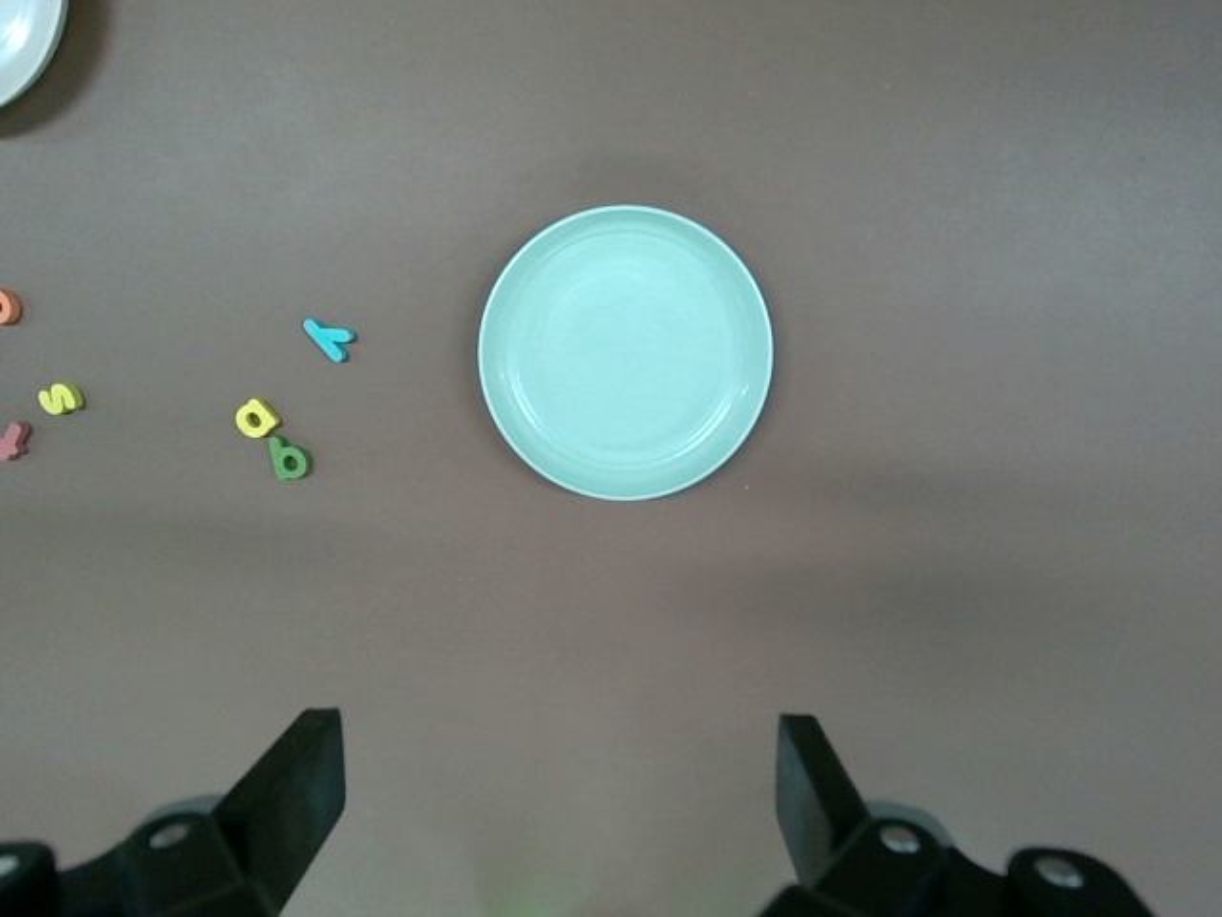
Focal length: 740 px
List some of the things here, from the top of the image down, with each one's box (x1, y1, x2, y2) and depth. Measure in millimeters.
1. turquoise plate: [479, 206, 771, 501], 517 mm
2. orange letter: [0, 288, 23, 325], 511 mm

